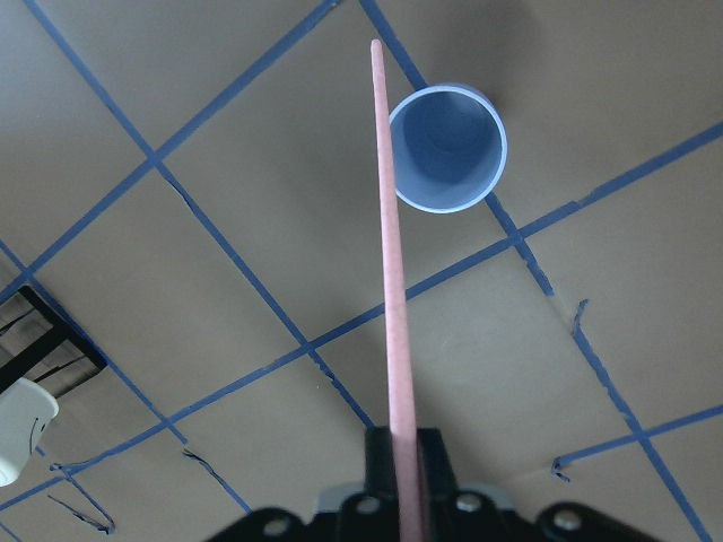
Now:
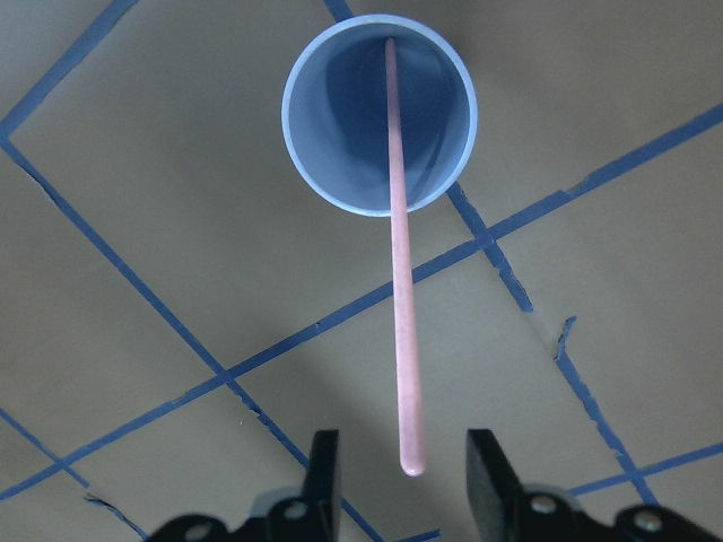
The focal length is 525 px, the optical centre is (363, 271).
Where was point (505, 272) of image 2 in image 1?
[531, 264]
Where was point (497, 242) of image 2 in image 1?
[525, 240]
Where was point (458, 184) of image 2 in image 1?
[495, 196]
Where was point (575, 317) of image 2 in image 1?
[587, 300]
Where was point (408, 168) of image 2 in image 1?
[459, 182]
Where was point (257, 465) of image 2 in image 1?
[327, 425]
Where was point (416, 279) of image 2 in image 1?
[461, 270]
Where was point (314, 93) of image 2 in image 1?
[397, 131]
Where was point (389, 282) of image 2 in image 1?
[441, 271]
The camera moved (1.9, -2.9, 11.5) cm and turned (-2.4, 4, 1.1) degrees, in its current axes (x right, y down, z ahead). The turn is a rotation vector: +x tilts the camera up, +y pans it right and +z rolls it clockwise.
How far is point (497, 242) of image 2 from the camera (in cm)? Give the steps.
Match in image 1: (525, 240)
Lens distortion: small
Corrected for the turn = (525, 240) rotated by (2.4, -4, -1.1) degrees = (485, 216)
Shift in y = 216 - 242 = -26 px
Pixels from centre = 216 - 271 = -55 px
Depth = (focal length * move down - pixels from centre * move ahead) / shift = (525 * (-2.9) - (-55) * 11.5) / (-26) = (-1522.5 - (-632.5)) / (-26) = -890 / (-26) = 34.2 cm
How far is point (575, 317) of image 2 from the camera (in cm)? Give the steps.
Match in image 1: (587, 300)
Lens distortion: small
Corrected for the turn = (587, 300) rotated by (2.4, -4, -1.1) degrees = (545, 274)
Shift in y = 274 - 317 = -43 px
Pixels from centre = 274 - 271 = 3 px
Depth = (focal length * move down - pixels from centre * move ahead) / shift = (525 * (-2.9) - 3 * 11.5) / (-43) = (-1522.5 - 34.5) / (-43) = -1557 / (-43) = 36.2 cm
